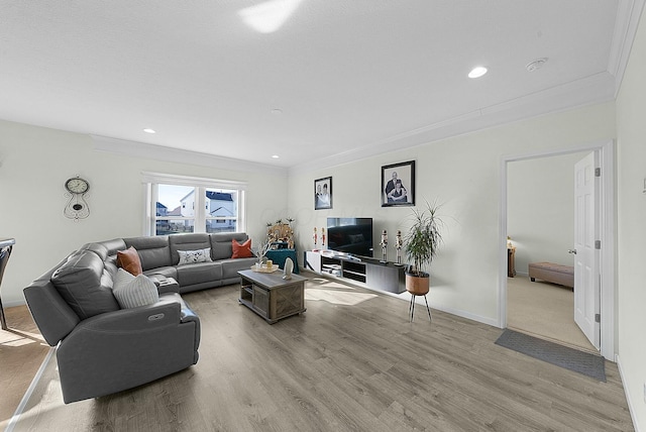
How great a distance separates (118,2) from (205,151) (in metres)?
3.59

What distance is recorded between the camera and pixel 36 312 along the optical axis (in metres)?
1.54

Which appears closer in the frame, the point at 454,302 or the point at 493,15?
the point at 493,15

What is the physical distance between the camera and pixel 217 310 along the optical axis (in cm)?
338

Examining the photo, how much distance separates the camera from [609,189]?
7.38 feet

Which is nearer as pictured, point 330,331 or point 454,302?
point 330,331

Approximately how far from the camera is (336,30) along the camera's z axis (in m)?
1.72

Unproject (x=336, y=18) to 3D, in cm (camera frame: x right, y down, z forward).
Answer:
(9, -129, 162)

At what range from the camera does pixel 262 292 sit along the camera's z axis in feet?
10.3

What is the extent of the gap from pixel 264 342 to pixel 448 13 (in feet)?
10.1

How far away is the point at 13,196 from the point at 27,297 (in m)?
3.29

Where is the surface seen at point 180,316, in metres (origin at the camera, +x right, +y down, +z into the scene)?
(-1.17, 0.83, 2.04)

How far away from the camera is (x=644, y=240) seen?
1399 millimetres

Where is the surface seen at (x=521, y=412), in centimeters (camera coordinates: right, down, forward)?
(133, 132, 167)

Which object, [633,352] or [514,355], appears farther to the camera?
[514,355]

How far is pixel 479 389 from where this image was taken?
1890 mm

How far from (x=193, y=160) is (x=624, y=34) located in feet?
18.9

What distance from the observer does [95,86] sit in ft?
8.05

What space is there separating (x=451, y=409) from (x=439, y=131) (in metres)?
3.13

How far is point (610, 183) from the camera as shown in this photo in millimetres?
2242

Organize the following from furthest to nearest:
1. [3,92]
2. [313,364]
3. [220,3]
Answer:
[3,92] → [313,364] → [220,3]

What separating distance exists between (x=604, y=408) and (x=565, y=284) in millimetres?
3488

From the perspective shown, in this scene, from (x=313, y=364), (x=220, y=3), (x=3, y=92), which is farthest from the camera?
(x=3, y=92)
